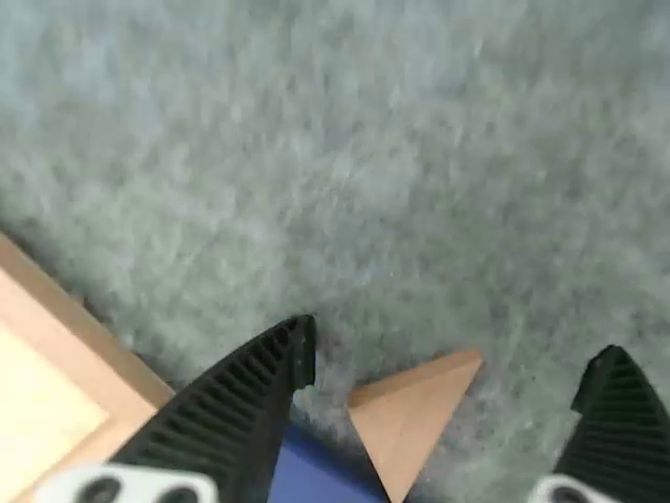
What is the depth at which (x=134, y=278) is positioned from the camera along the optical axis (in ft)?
0.383

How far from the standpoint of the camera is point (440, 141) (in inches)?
4.35

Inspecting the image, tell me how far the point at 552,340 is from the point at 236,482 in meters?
0.087

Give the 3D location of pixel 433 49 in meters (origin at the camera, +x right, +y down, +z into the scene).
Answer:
(0.023, -0.043, 0.106)

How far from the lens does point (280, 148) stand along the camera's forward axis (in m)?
0.109

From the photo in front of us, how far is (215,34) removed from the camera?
0.103 metres

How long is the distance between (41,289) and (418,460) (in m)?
0.106

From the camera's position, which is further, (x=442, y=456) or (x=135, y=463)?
(x=442, y=456)

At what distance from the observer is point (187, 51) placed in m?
0.103

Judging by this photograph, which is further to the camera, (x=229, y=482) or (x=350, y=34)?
(x=350, y=34)

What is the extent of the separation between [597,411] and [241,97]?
9.8 centimetres

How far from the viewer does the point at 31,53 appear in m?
0.103

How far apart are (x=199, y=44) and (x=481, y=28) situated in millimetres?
62

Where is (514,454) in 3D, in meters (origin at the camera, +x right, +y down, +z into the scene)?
(0.051, 0.058, 0.133)

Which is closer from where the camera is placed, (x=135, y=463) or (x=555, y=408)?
(x=135, y=463)

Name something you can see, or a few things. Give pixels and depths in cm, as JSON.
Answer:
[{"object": "bare-wood triangle", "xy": [414, 414], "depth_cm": 12.6}]

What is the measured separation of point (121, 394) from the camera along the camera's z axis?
0.384 ft

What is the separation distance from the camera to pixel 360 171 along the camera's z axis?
111 millimetres
